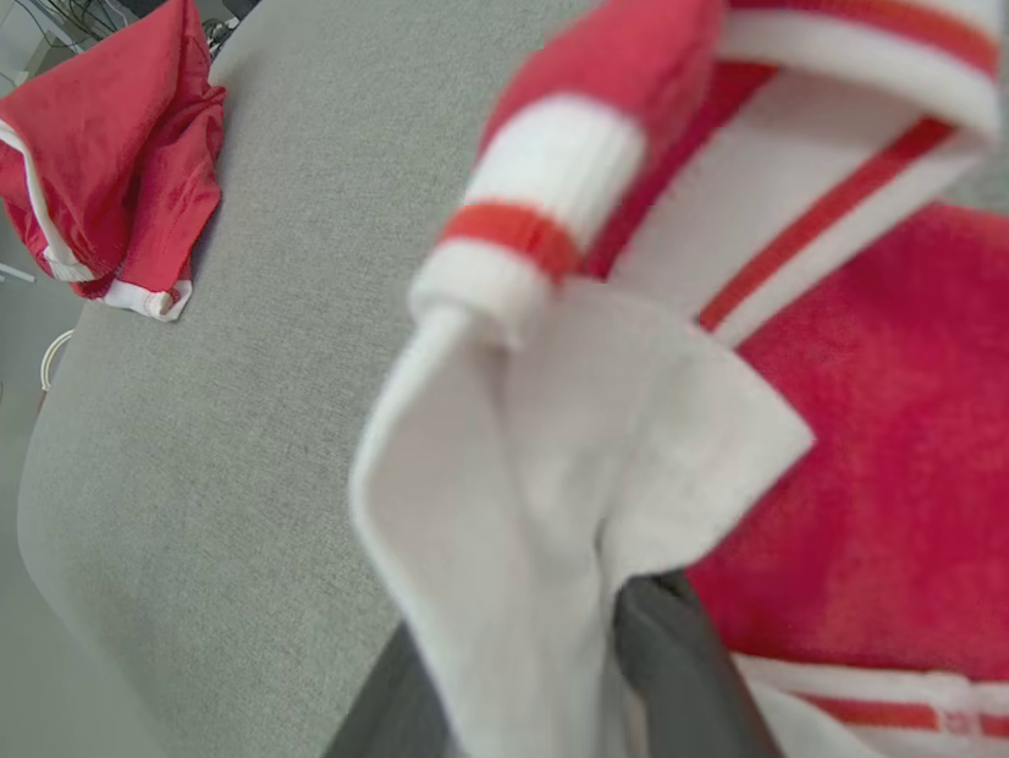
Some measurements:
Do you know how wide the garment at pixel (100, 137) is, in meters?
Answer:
Around 0.121 m
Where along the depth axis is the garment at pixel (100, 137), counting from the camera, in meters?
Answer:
Around 0.300 m
